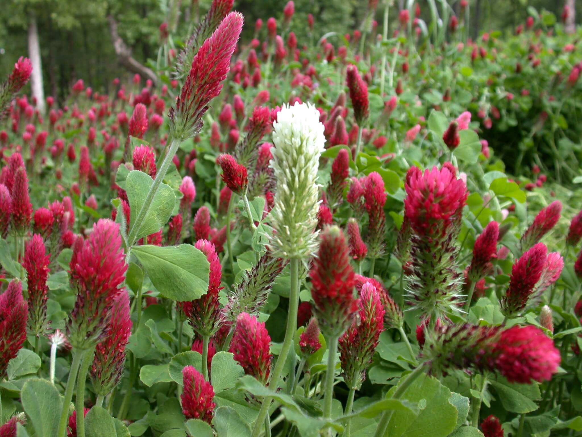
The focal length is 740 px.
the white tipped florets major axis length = 2.1 in
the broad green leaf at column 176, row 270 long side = 1.3 in
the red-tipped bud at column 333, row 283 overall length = 1.4 in
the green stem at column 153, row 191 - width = 0.1 in
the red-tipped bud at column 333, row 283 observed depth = 9.2 in
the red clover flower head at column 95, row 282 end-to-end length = 1.7 in
